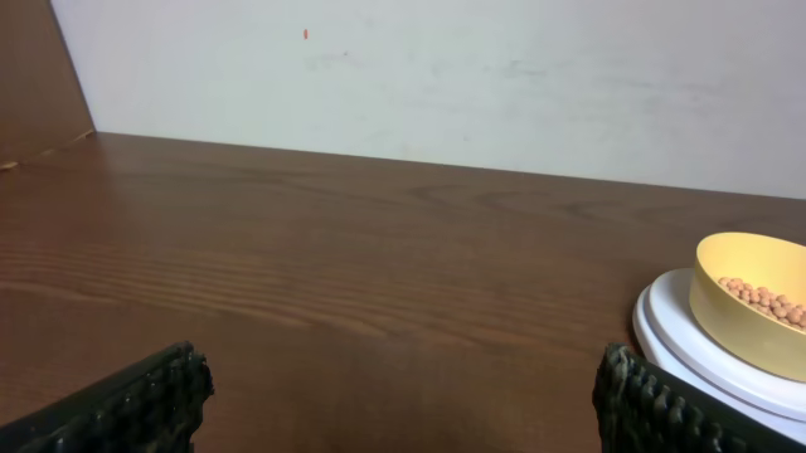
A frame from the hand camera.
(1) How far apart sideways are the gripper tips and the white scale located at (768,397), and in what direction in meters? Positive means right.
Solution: +0.226
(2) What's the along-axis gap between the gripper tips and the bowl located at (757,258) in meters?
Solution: 0.208
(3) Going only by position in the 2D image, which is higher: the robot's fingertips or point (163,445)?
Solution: the robot's fingertips
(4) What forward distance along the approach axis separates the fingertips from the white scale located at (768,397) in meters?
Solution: 0.110
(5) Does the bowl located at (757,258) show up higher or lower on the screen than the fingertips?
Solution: higher
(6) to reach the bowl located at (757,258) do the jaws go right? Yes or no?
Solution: yes
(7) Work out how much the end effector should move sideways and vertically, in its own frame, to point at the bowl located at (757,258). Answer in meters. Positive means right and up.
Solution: +0.279, -0.092
